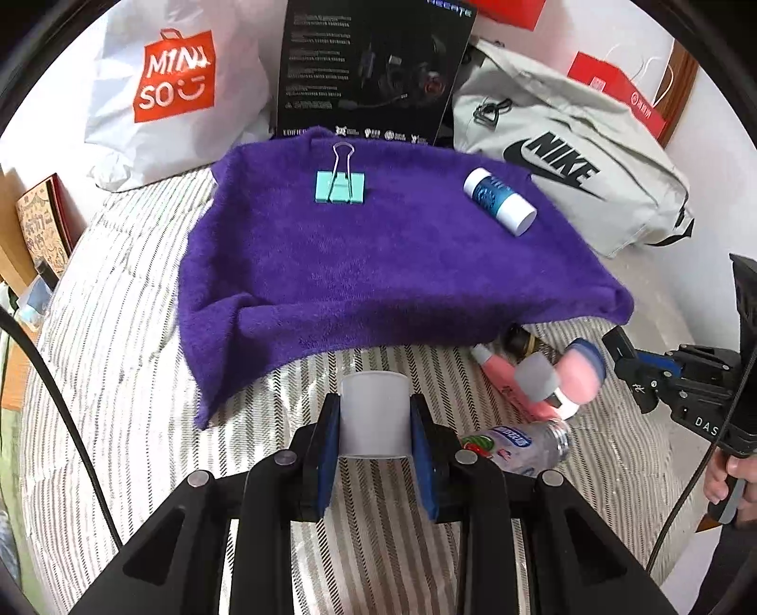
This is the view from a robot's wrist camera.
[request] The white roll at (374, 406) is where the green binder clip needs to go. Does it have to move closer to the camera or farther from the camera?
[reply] closer
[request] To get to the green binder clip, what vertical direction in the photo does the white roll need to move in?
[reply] up
